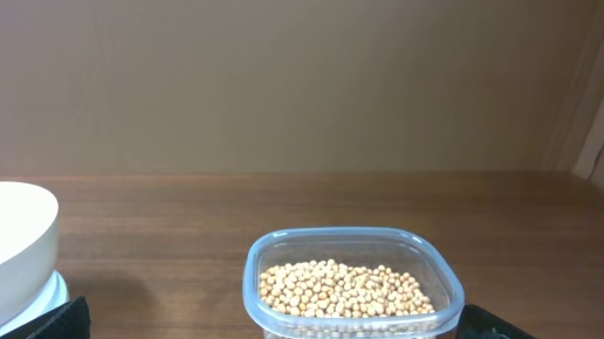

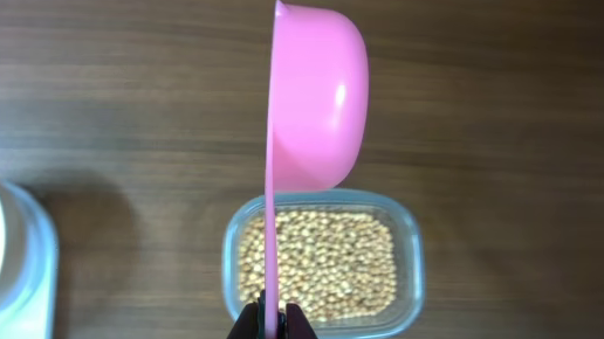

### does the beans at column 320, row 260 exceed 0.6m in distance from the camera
no

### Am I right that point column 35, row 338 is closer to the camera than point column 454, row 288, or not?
yes

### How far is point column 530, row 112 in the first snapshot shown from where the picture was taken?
approx. 0.651m

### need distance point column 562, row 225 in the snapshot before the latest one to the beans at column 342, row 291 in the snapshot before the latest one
approx. 0.384m

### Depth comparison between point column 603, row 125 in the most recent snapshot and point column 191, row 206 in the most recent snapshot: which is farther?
point column 603, row 125 in the most recent snapshot

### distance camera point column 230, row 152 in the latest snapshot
approx. 0.388m

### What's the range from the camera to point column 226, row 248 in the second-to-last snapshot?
approx. 0.435m

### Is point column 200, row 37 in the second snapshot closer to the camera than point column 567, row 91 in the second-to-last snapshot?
yes

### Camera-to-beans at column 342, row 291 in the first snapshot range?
approx. 0.301m

